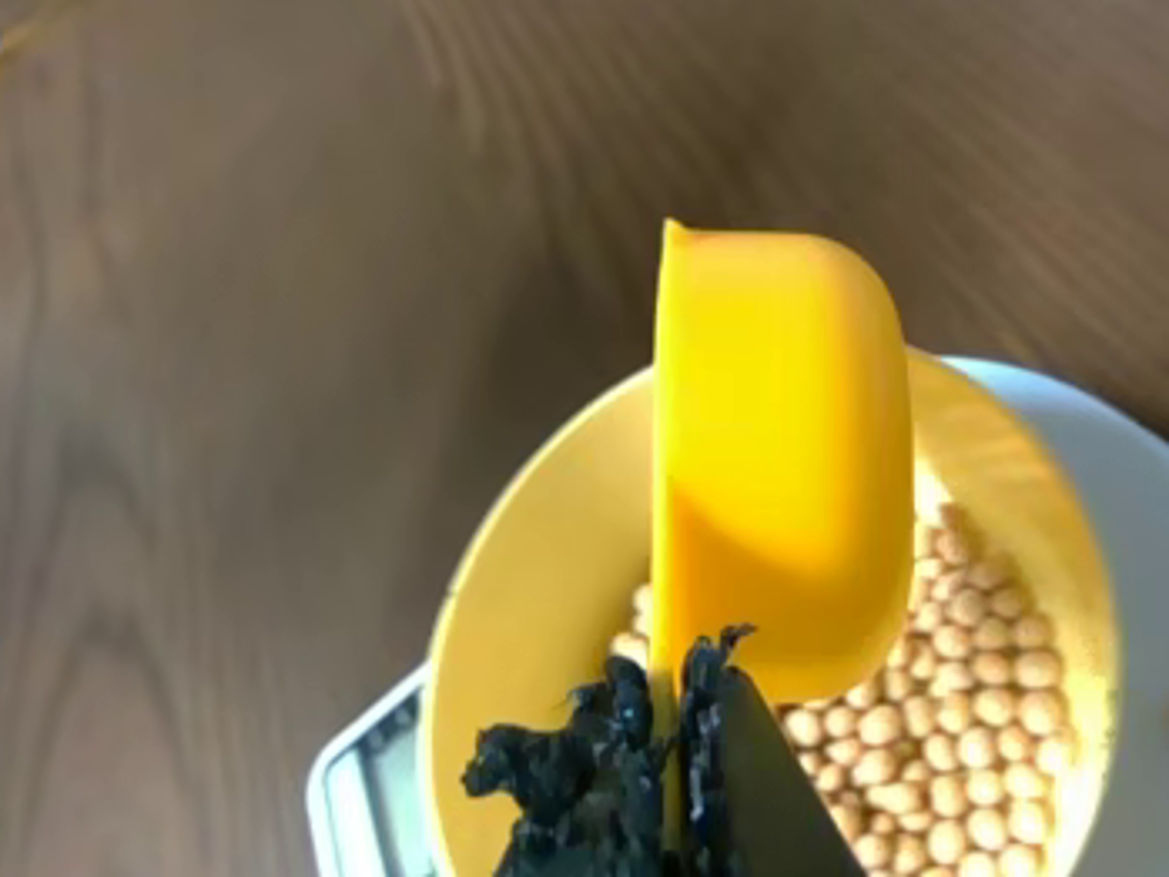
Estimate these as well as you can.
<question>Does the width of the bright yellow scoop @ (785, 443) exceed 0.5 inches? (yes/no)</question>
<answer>Yes</answer>
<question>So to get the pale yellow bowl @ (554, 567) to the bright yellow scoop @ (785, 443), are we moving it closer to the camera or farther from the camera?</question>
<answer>Closer</answer>
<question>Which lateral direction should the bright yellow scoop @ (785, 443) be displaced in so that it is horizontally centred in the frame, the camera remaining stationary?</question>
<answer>Left</answer>
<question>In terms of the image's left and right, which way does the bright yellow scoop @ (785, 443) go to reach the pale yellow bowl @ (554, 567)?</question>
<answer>Left</answer>
